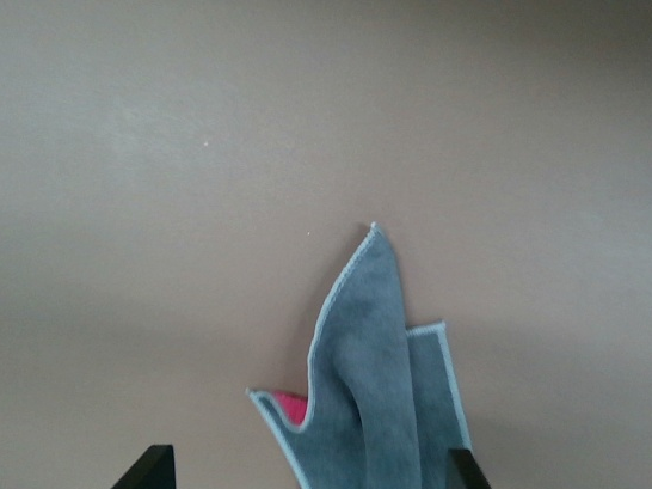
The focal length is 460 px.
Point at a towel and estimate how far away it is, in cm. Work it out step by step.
Pixel: (373, 431)
Edges: (280, 445), (450, 358)
Span in pixels = √((450 - 280)² + (445 - 358)²) = 191 px
True span ≈ 15.6 cm
Depth = focal length × true span / span in pixels = 460 × 15.6 / 191 = 37.6 cm
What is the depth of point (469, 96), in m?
0.344
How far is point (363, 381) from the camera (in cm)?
34.2
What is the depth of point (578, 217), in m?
0.355
